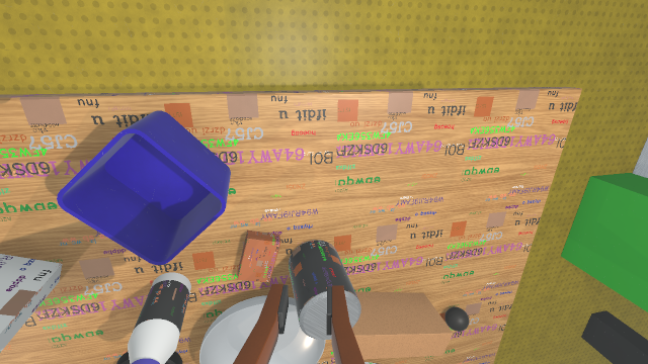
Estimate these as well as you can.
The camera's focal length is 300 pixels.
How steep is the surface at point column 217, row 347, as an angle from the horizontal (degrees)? Roughly 33 degrees
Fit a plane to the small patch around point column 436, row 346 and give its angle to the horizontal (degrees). Roughly 0 degrees
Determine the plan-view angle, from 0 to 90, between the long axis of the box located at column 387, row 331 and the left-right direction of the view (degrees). Roughly 13 degrees
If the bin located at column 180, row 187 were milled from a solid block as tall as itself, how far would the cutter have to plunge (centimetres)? Roughly 8.4 cm
